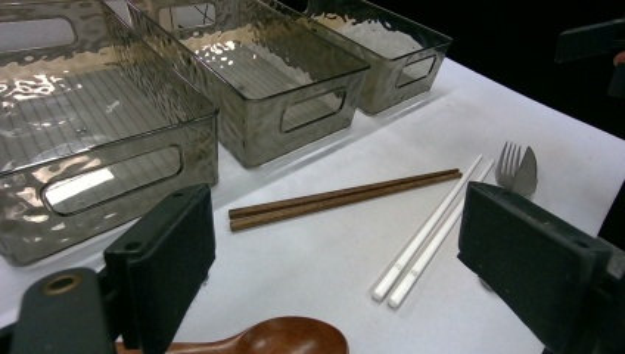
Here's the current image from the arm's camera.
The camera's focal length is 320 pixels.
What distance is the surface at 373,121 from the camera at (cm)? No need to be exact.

40

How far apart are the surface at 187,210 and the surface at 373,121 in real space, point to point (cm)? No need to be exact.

35

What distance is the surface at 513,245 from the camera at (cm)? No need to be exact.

7

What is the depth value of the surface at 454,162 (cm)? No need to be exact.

37

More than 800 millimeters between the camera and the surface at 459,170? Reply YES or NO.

NO.

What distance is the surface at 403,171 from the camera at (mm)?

341

